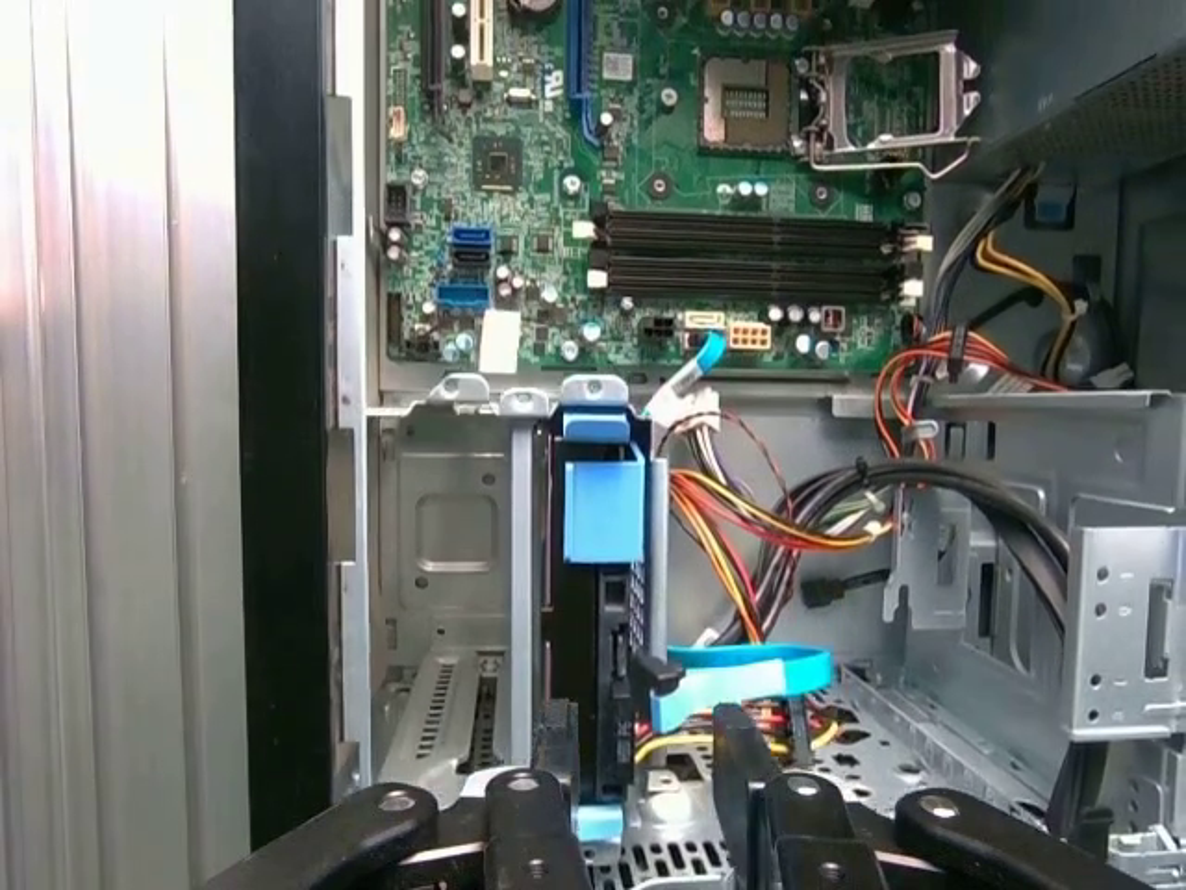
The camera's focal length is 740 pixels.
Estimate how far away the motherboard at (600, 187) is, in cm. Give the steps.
True size ≈ 24.4 cm
Edges: (384, 187), (921, 187)
Size in pixels = 921 - 384 = 537 px
Depth = focal length × true size / size in pixels = 740 × 24.4 / 537 = 33.6 cm
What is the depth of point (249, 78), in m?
0.16
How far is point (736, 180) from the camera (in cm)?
33.2
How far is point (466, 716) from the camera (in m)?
0.27
